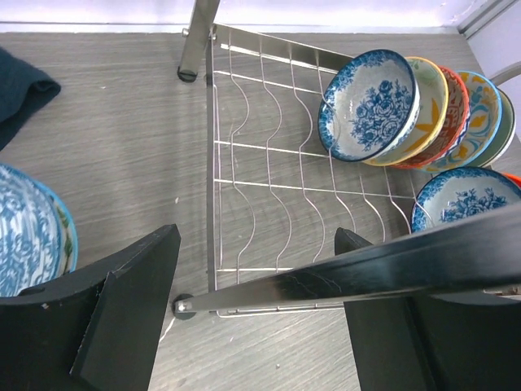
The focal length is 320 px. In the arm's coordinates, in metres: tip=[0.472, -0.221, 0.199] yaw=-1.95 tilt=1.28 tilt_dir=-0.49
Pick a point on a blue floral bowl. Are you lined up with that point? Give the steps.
Blue floral bowl: at (369, 106)
Spot straight below the gripper: (192, 279)
Offset right in the picture ~ 0.168 m
Offset up in the picture ~ 0.188 m
Picture right, in the arm's axes = (cos(yaw), sin(yaw)) = (cos(-1.95), sin(-1.95)) = (-0.370, -0.929)
Picture up, in the arm's axes = (-sin(yaw), cos(yaw)) = (0.929, -0.370)
Move = offset right * picture right + offset up * picture up = 0.168 * (-0.370, -0.929) + 0.188 * (0.929, -0.370) = (0.112, -0.226) m
Goal = tip + move = (0.472, -0.221) + (0.112, -0.226) = (0.584, -0.447) m
Distance to move = sqrt(0.112**2 + (-0.226)**2) = 0.252 m
Lined up (within 0.02 m)? 0.252 >= 0.02, so no
